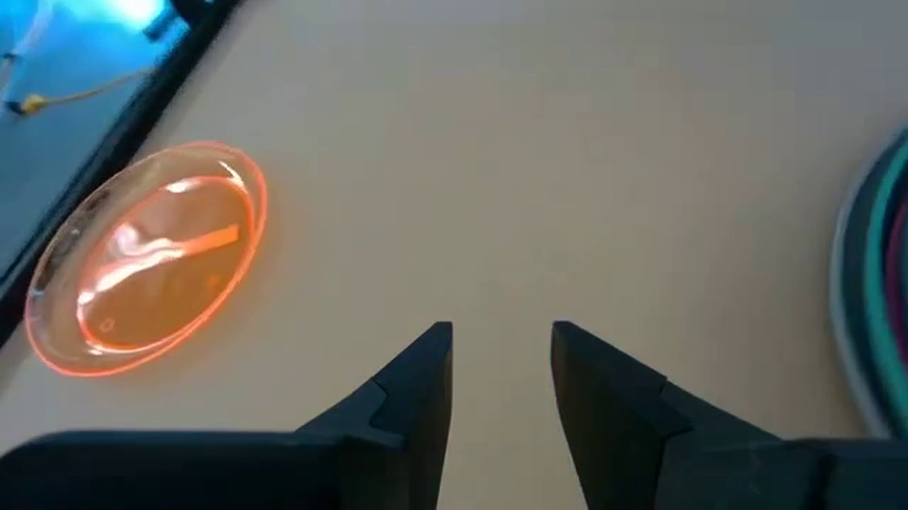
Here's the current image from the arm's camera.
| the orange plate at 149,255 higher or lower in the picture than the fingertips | higher |
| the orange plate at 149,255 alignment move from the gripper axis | left: 0.207 m / down: 0.041 m |
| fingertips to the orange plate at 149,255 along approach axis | 0.176 m |
